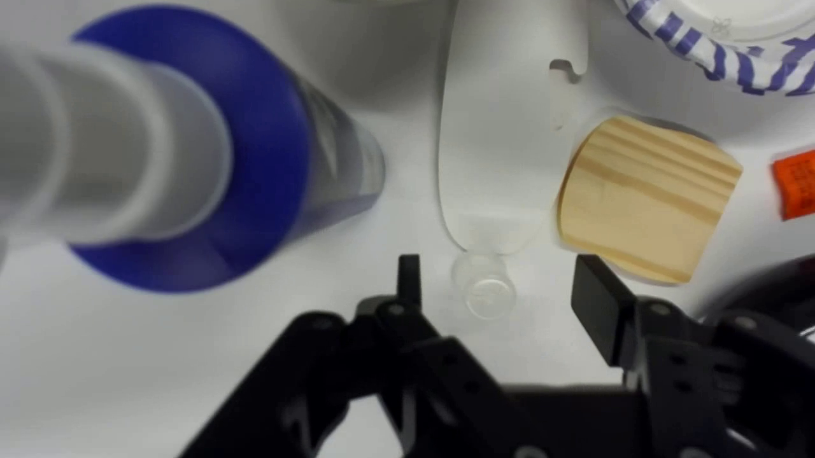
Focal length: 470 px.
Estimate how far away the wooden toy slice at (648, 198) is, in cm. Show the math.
True size ≈ 7.1 cm
Edges: (569, 164), (715, 228)
Apparent size = √((715 − 569)² + (228 − 164)²) = 159 px
Depth = focal length × true size ÷ apparent size = 470 × 7.1 ÷ 159 = 21.0 cm
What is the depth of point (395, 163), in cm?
21.7
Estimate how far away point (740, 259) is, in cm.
21.7
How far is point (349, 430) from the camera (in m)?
0.231
